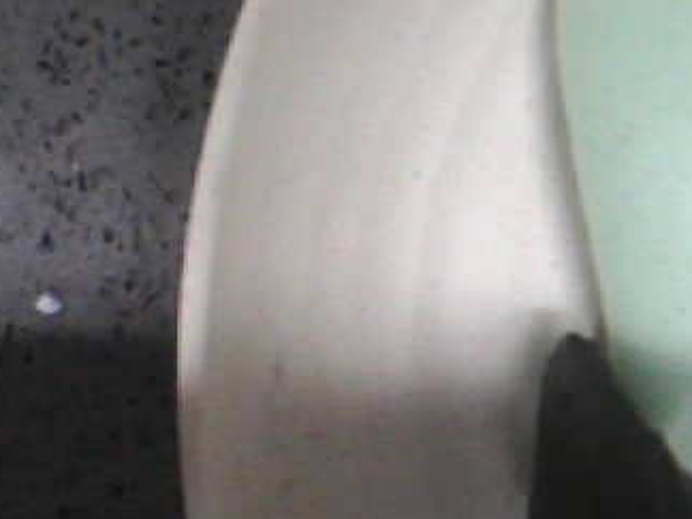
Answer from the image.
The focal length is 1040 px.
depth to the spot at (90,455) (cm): 13
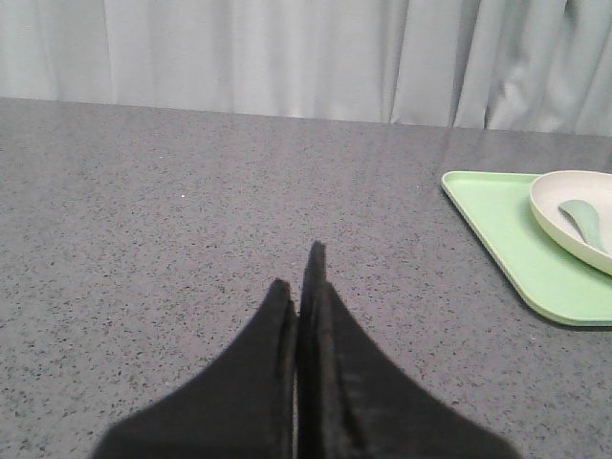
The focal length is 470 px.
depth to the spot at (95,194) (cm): 50
